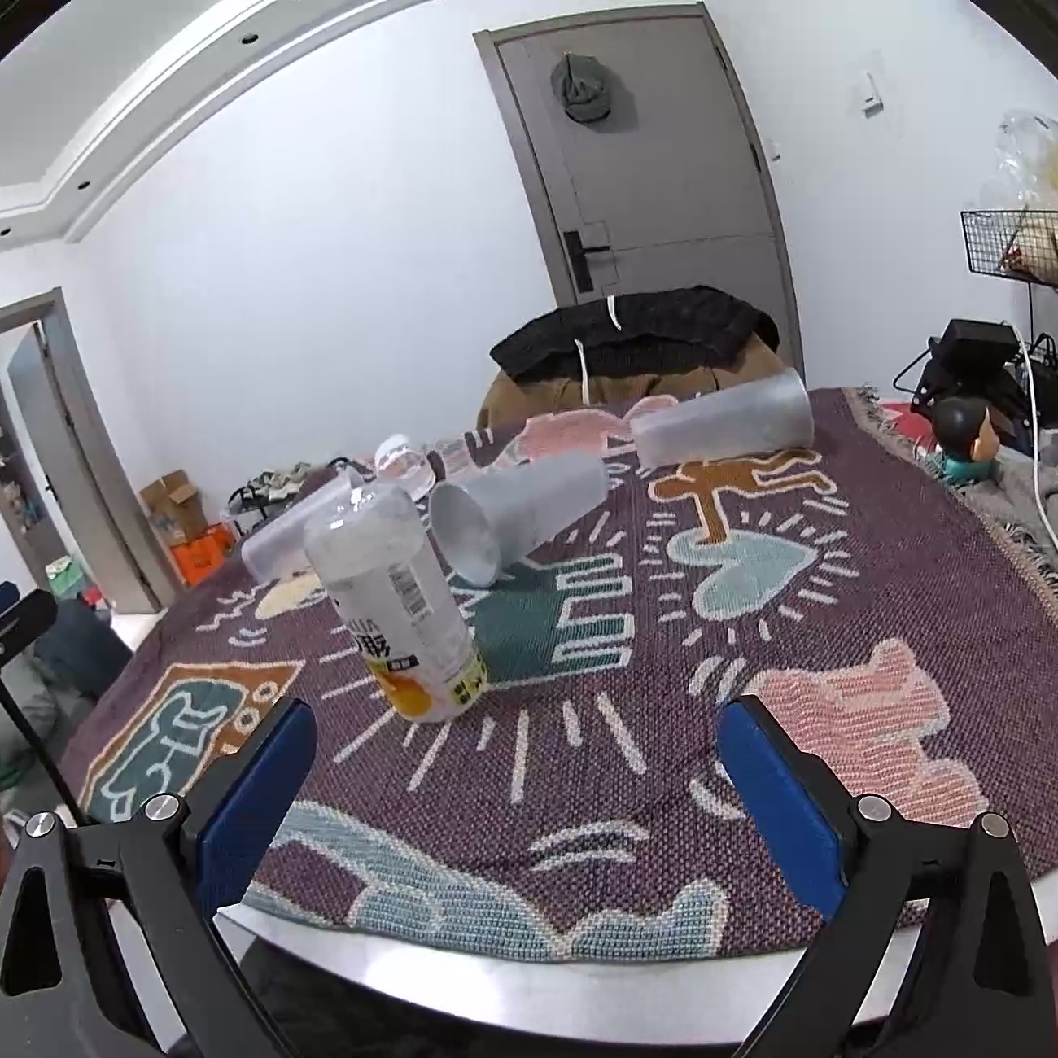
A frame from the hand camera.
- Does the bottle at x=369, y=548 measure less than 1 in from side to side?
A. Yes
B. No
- B. No
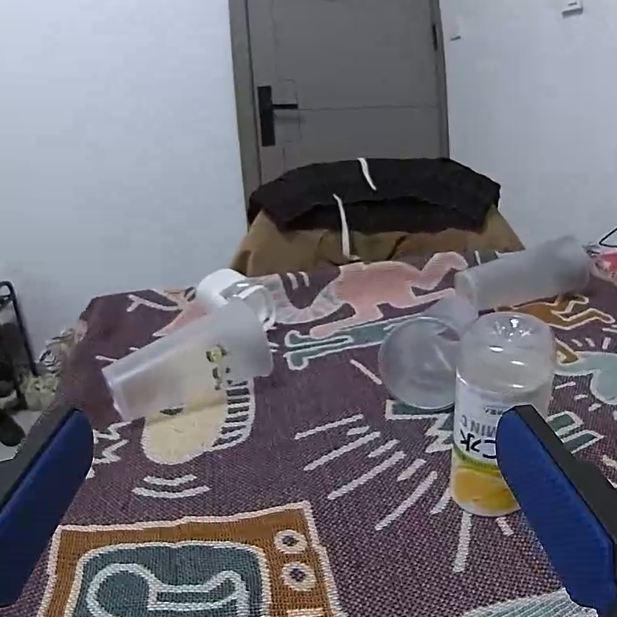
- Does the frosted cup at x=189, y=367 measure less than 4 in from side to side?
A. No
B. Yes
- B. Yes
